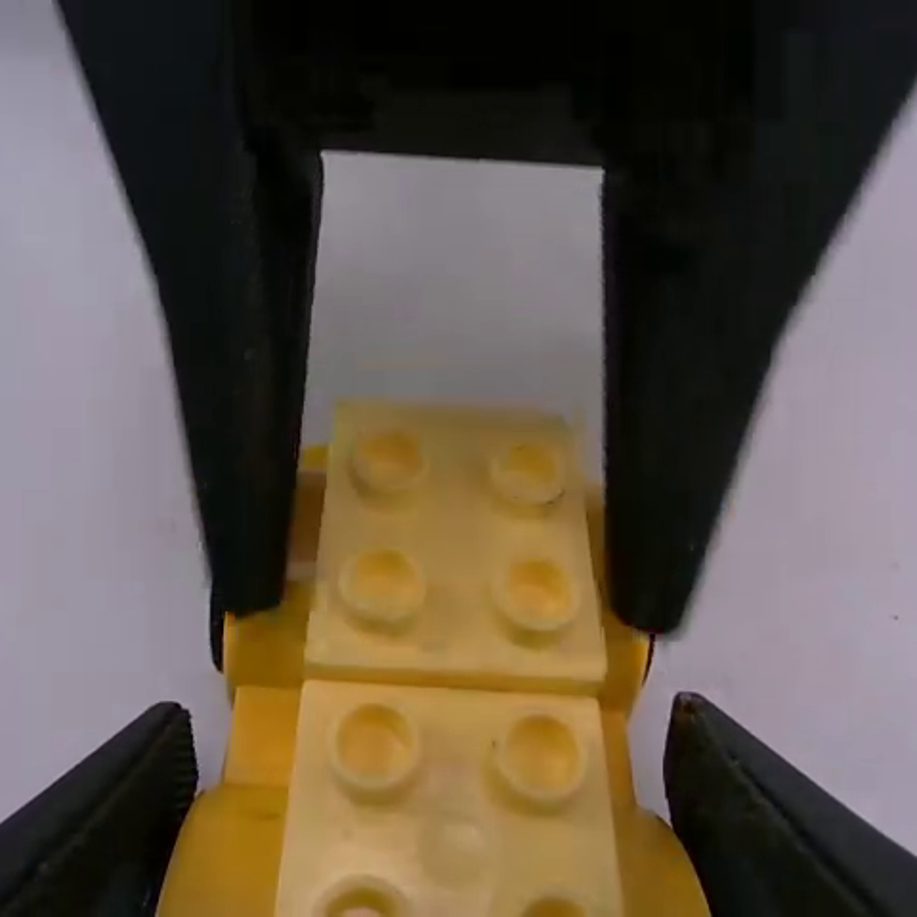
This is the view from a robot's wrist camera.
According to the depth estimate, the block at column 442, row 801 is 7 centimetres from the camera.
